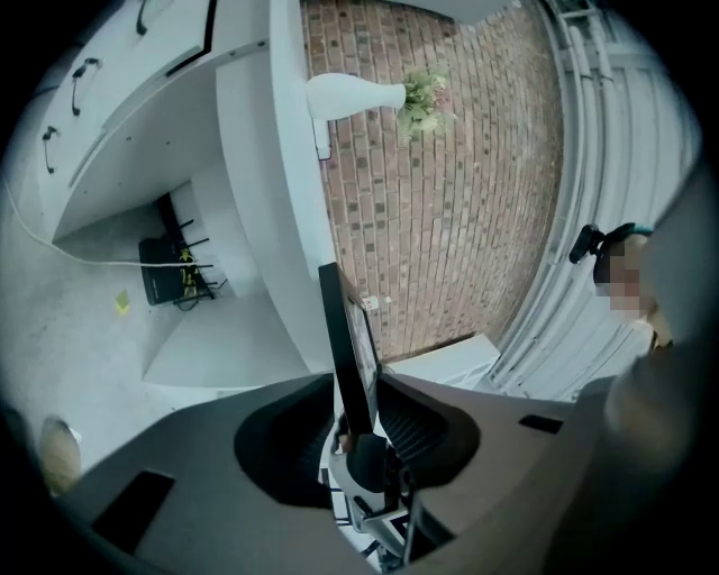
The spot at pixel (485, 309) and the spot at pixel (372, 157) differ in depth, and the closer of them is the spot at pixel (372, 157).
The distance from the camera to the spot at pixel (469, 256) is 0.93 meters.
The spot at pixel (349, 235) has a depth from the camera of 0.75 meters.
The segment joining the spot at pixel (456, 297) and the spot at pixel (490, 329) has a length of 0.88 meters.
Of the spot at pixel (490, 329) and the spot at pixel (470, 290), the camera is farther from the spot at pixel (490, 329).
